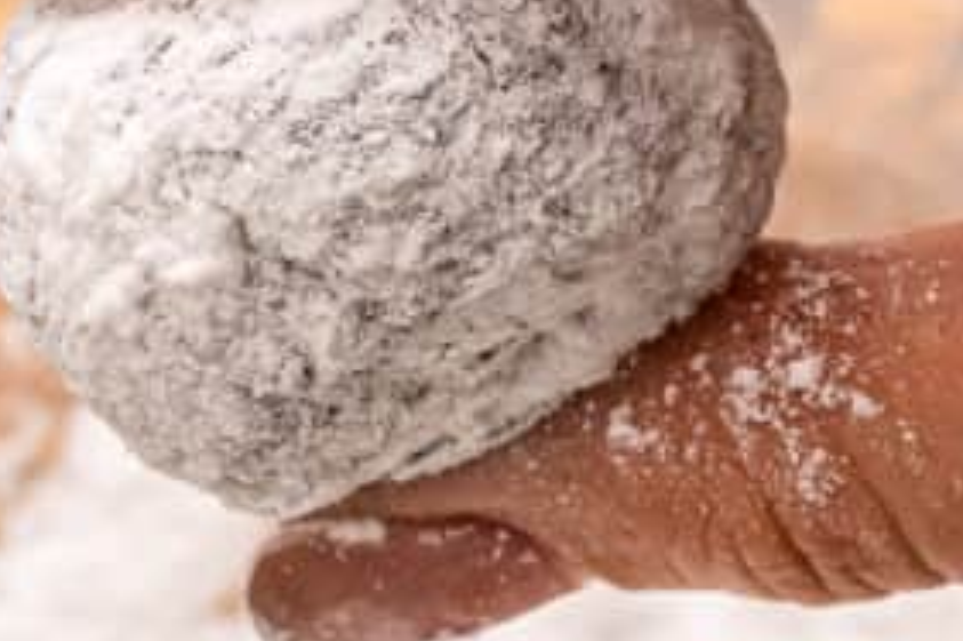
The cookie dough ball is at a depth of 0.248 meters.
